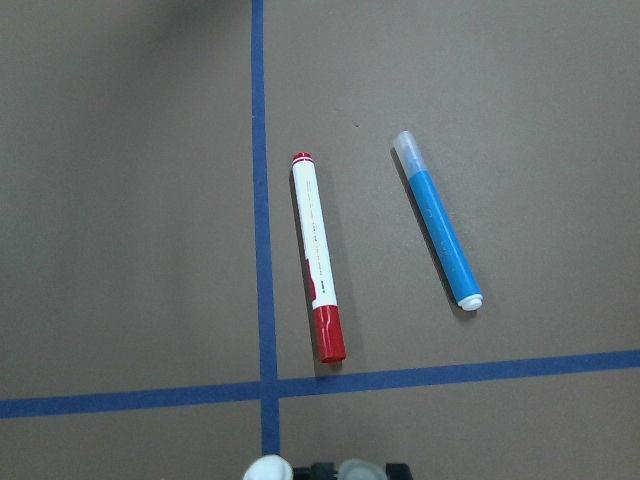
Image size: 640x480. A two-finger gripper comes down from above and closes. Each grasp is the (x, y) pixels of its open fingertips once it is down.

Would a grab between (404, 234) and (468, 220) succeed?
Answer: Yes

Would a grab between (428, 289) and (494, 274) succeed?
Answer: No

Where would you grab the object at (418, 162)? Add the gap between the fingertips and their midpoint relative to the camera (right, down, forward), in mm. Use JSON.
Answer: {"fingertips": [[406, 223], [458, 212]], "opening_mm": 37, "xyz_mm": [75, -14, 307]}

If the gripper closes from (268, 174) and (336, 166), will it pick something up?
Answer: No

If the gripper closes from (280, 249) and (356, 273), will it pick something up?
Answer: Yes

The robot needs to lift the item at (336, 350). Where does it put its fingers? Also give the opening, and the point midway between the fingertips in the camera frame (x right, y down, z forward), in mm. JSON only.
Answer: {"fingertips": [[287, 253], [344, 246]], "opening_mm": 37, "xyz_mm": [-3, 7, 298]}

